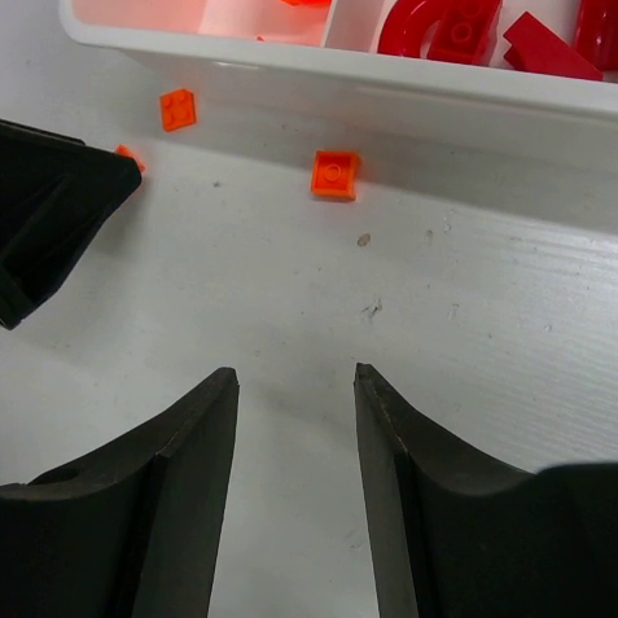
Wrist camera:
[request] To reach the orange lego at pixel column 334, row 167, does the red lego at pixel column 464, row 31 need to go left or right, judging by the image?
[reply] left
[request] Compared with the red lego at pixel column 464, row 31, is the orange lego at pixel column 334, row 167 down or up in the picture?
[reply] down
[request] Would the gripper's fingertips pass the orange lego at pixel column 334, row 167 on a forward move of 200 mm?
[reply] yes
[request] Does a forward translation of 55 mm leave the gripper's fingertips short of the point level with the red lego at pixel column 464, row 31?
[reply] yes
